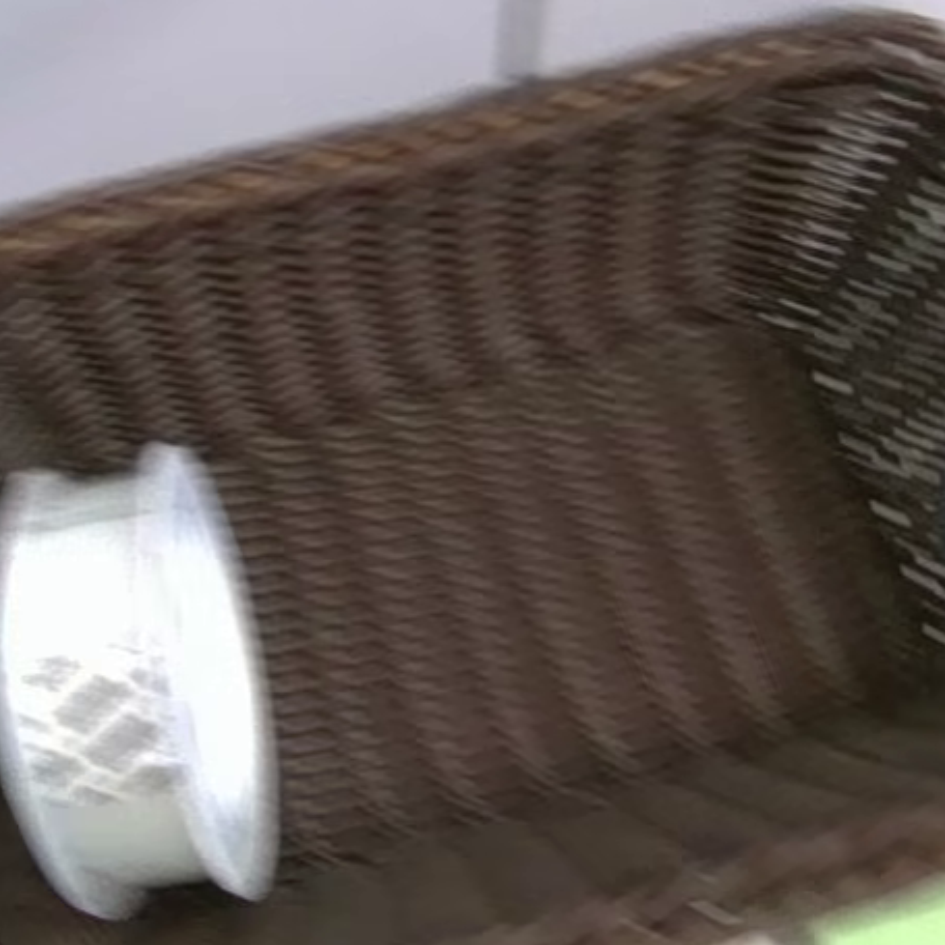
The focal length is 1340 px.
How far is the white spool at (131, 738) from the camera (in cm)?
29.1
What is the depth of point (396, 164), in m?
0.32
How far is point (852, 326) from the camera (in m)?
0.37
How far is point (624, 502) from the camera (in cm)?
38.7
